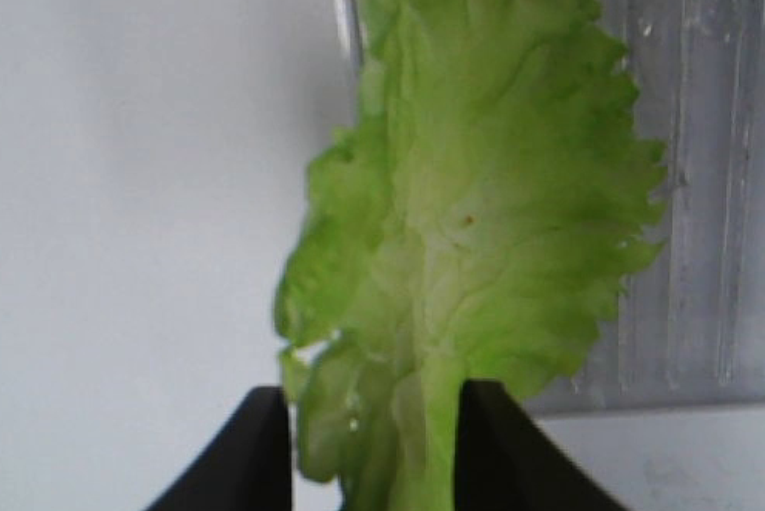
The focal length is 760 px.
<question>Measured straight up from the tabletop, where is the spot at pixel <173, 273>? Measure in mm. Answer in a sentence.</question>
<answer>It's 0 mm up.</answer>
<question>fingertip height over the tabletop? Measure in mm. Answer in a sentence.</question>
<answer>The drop is 65 mm.</answer>
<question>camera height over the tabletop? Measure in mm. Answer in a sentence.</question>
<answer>The camera is at 161 mm.</answer>
